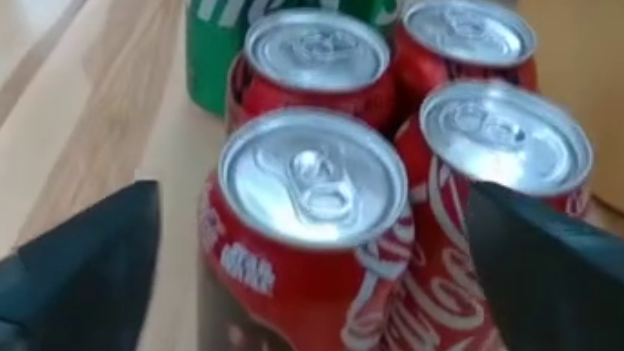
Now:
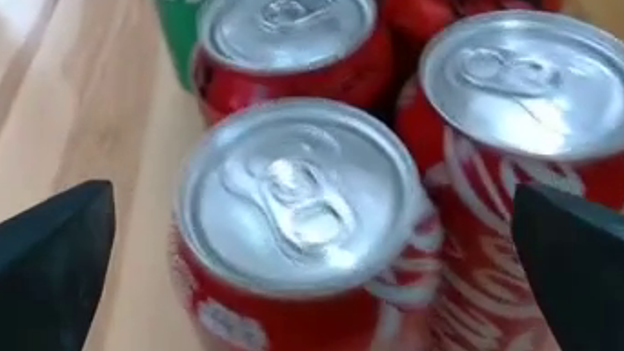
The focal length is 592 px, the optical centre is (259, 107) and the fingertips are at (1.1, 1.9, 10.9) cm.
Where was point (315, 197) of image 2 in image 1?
[328, 182]
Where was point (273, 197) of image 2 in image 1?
[296, 176]
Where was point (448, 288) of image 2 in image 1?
[404, 293]
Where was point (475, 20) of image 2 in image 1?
[467, 84]
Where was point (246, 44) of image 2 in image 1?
[281, 63]
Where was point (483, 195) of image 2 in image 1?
[450, 212]
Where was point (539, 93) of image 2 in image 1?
[506, 147]
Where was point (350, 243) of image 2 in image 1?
[350, 220]
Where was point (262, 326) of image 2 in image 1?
[274, 269]
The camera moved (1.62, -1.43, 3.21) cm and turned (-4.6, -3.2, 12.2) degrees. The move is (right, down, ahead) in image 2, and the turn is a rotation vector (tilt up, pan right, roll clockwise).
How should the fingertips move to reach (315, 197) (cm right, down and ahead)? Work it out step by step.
Match in image 1: (328, 182)
Lens distortion: small
With the camera's turn undone = (328, 182) rotated by (4.6, 3.2, -12.2) degrees = (370, 115)
Parallax in y = 115 - 197 = -82 px
Pixels from centre = 115 - 107 = 8 px
Depth = (focal length · move down - pixels from centre · move ahead) / parallax = (592 · (-1.43) - 8 · 3.21) / (-82) = (-846.56 - 25.68) / (-82) = -872.24 / (-82) = 10.6 cm
Right of the camera = (x - centre x) · depth / focal length = (315 - 259) · 10.6 / 592 = 1.0 cm
Down from the camera = (y - centre y) · depth / focal length = (197 - 107) · 10.6 / 592 = 1.6 cm
Offset = (right, down, depth) - fingertips = (1.0, 1.6, 10.6) - (1.1, 1.9, 10.9) = (-0.1, -0.3, -0.3) cm
If I closed now, would that point be between the fingertips? yes
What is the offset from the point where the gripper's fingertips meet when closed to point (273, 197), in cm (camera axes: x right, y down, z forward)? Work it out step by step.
Match in image 1: (296, 176)
Lens distortion: small
With the camera's turn undone = (296, 176) rotated by (4.6, 3.2, -12.2) degrees = (338, 116)
Parallax in y = 116 - 197 = -81 px
Pixels from centre = 116 - 107 = 9 px
Depth = (focal length · move down - pixels from centre · move ahead) / parallax = (592 · (-1.43) - 9 · 3.21) / (-81) = (-846.56 - 28.89) / (-81) = -875.45 / (-81) = 10.8 cm
Right of the camera = (x - centre x) · depth / focal length = (273 - 259) · 10.8 / 592 = 0.3 cm
Down from the camera = (y - centre y) · depth / focal length = (197 - 107) · 10.8 / 592 = 1.6 cm
Offset = (right, down, depth) - fingertips = (0.3, 1.6, 10.8) - (1.1, 1.9, 10.9) = (-0.8, -0.3, -0.1) cm
If I closed now, would that point be between the fingertips? yes
